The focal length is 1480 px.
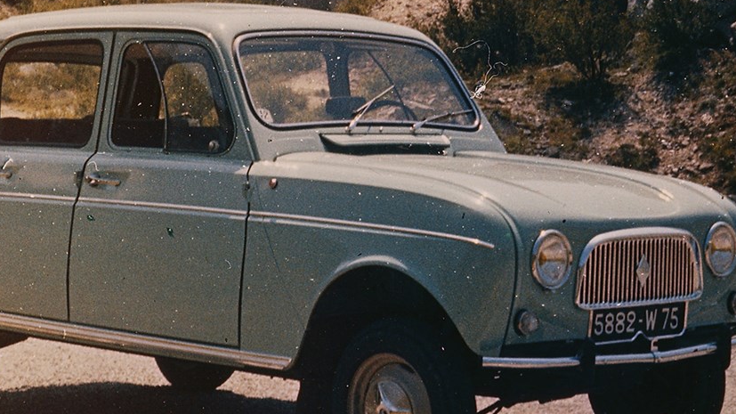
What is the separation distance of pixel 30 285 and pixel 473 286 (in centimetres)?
267

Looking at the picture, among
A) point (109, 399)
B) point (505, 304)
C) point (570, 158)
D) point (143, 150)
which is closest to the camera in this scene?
point (505, 304)

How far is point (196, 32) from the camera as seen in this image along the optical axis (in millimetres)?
6759

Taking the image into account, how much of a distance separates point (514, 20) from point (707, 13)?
442cm

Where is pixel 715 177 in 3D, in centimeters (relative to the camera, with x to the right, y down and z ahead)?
(484, -41, 2087)

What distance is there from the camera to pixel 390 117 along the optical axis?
6977 mm

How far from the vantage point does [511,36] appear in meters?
26.9

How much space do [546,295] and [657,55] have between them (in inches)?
756

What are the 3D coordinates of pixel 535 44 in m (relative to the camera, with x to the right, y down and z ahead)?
(2.93, -2.84, 26.11)

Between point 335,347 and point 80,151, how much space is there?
5.62ft

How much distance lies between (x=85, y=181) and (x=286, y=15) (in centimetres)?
123

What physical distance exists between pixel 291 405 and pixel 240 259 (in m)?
2.14

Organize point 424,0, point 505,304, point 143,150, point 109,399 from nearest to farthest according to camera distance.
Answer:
point 505,304
point 143,150
point 109,399
point 424,0

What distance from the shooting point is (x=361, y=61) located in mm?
7163

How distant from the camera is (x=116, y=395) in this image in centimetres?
849

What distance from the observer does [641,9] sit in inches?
1015

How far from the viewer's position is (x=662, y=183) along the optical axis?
20.9ft

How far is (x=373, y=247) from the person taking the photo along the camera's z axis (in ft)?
19.0

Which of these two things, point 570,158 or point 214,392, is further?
point 570,158

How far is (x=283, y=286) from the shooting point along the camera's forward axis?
613cm

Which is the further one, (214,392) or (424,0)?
(424,0)

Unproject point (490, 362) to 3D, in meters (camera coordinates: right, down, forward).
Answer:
(0.45, 0.57, 5.48)

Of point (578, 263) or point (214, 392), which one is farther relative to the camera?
point (214, 392)
